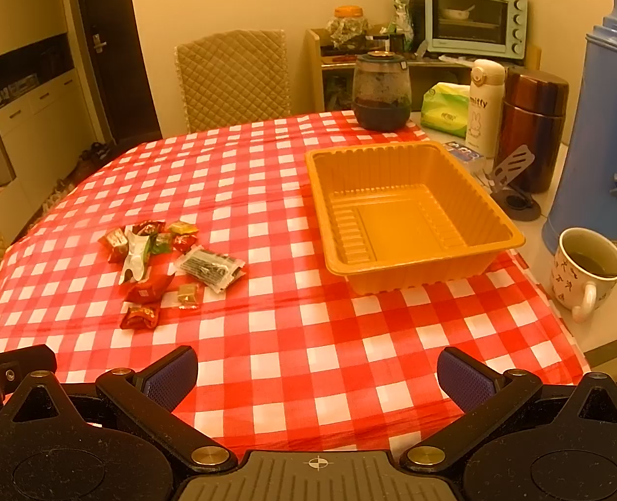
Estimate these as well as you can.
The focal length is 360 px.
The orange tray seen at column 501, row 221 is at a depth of 37.6 centimetres.
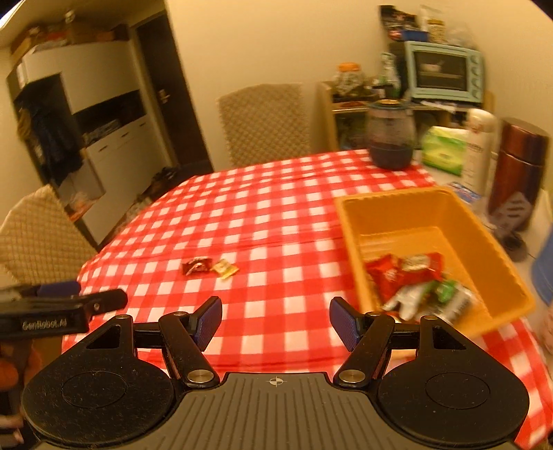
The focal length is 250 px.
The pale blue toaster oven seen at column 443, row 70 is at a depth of 86.5 centimetres.
